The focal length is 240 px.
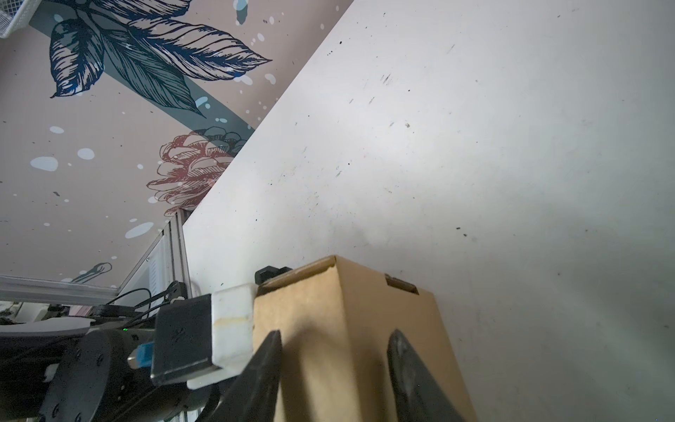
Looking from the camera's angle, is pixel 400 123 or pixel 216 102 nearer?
pixel 400 123

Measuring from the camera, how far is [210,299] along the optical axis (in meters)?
0.11

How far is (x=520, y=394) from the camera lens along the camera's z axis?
0.17m

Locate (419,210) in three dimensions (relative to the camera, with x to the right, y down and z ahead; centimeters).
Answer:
(9.2, 0.2, 25.9)

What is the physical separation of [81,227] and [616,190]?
852mm

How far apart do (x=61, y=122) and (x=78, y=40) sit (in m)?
0.14

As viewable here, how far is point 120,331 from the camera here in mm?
159

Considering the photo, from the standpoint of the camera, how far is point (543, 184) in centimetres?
20.5

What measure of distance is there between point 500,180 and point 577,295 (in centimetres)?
10.1

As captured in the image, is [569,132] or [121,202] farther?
[121,202]

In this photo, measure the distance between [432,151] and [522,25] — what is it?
0.16 metres

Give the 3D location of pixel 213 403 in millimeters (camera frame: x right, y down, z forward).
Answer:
(-104, 156, 202)

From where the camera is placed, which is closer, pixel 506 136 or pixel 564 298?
pixel 564 298

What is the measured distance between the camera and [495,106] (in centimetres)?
25.2

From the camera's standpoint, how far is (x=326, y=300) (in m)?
0.10

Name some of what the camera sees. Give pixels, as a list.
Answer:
- box [347,303]

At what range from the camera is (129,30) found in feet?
1.32

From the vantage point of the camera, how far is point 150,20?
0.41m
